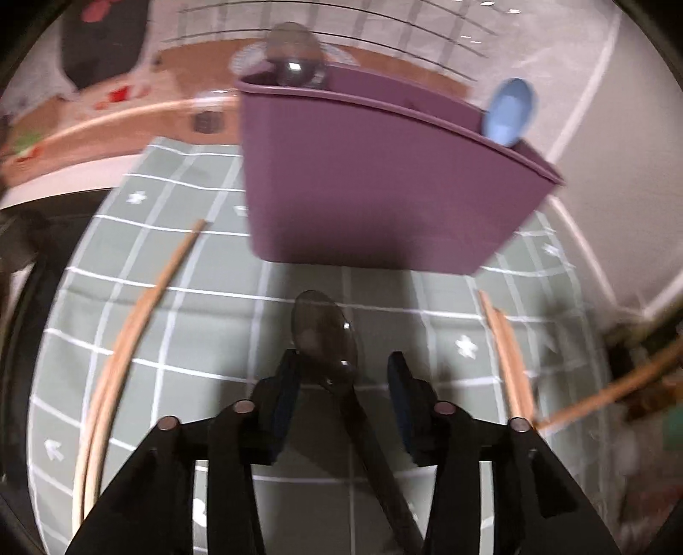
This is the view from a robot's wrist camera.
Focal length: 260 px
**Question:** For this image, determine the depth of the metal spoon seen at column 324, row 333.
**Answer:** 13.4 cm.

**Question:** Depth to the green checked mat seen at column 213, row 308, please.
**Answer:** 13.2 cm.

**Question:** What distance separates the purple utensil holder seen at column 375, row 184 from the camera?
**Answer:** 11.3 cm.

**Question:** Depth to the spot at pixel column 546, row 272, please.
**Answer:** 20.5 cm.

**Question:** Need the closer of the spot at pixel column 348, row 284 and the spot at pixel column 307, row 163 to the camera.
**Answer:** The spot at pixel column 307, row 163.

